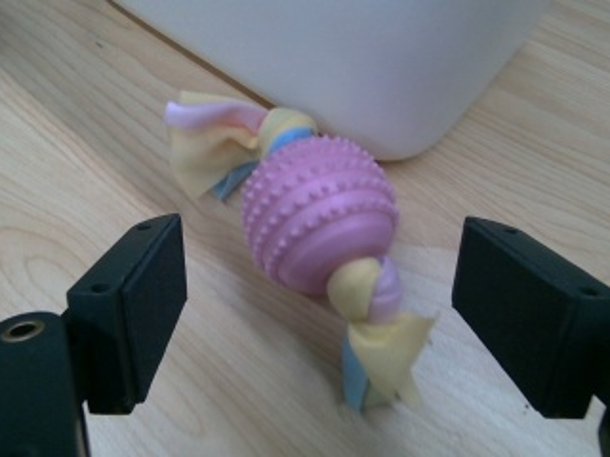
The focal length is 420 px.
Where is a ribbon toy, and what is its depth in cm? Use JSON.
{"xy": [321, 212], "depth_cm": 12.6}
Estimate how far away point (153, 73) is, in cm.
22.8
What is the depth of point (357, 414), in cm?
15.0
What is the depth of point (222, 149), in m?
0.17
